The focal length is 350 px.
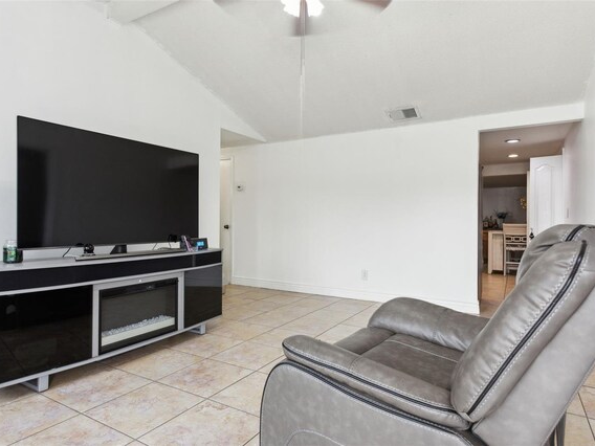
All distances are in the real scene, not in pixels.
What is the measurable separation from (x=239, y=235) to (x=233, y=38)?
291 cm

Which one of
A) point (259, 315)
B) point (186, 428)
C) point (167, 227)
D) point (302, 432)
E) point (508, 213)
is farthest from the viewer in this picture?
point (508, 213)

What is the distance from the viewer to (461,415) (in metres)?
0.86

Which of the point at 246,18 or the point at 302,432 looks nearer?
the point at 302,432

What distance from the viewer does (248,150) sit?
544cm

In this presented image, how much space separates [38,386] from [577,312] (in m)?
2.60

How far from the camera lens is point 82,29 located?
2940 millimetres

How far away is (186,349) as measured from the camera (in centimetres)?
279

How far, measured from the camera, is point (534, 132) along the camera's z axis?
4.29 m

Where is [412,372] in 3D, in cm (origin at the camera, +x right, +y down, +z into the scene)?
(43, 56, 132)

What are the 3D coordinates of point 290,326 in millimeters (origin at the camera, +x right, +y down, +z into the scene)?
(-65, 989, 3379)

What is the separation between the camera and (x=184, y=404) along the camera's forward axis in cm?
193

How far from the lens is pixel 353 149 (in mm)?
4639

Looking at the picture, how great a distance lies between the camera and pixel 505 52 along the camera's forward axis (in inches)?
116

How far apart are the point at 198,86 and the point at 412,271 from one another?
10.9 ft

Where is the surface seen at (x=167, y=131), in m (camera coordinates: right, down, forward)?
(-1.36, -0.95, 3.67)

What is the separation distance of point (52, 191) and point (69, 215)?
187 mm

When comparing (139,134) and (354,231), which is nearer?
(139,134)

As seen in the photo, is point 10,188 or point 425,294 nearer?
point 10,188

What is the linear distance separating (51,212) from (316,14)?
6.76 ft

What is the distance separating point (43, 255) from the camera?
2637 mm

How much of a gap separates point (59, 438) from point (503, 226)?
749 centimetres

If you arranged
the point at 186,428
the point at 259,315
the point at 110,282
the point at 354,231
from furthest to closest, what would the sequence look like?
the point at 354,231
the point at 259,315
the point at 110,282
the point at 186,428
